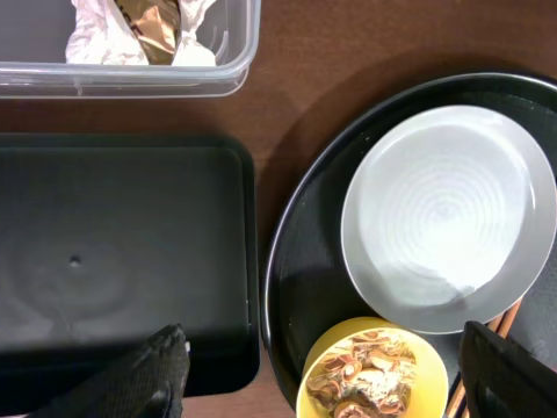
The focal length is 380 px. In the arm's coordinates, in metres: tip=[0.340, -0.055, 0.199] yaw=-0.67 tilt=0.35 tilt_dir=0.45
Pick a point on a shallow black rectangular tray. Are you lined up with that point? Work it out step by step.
Shallow black rectangular tray: pixel (71, 256)
Spot straight below the gripper: (286, 219)
Error right in the image ~ -0.155 m
Error up in the image ~ -0.027 m
Image right, in the arm's axes = (cos(yaw), sin(yaw)) = (cos(-0.67), sin(-0.67)) = (0.784, -0.621)
Image up, in the arm's axes = (-sin(yaw), cos(yaw)) = (0.621, 0.784)
Move = error right * image right + error up * image up = -0.155 * (0.784, -0.621) + (-0.027) * (0.621, 0.784) = (-0.138, 0.075) m
Goal = tip + move = (0.340, -0.055) + (-0.138, 0.075) = (0.202, 0.020) m
Length of the move = sqrt((-0.138)**2 + 0.075**2) = 0.157 m
Lined up (within 0.02 m)? 0.157 >= 0.02, so no
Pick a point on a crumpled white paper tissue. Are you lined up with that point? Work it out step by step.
Crumpled white paper tissue: pixel (101, 34)
Spot straight below the gripper: (286, 219)
Error right in the image ~ -0.120 m
Error up in the image ~ 0.124 m
Image right, in the arm's axes = (cos(yaw), sin(yaw)) = (cos(-0.67), sin(-0.67)) = (0.784, -0.621)
Image up, in the arm's axes = (-sin(yaw), cos(yaw)) = (0.621, 0.784)
Move = error right * image right + error up * image up = -0.120 * (0.784, -0.621) + 0.124 * (0.621, 0.784) = (-0.017, 0.172) m
Goal = tip + move = (0.340, -0.055) + (-0.017, 0.172) = (0.323, 0.117) m
Length of the move = sqrt((-0.017)**2 + 0.172**2) = 0.173 m
Lined up (within 0.02 m)? 0.173 >= 0.02, so no
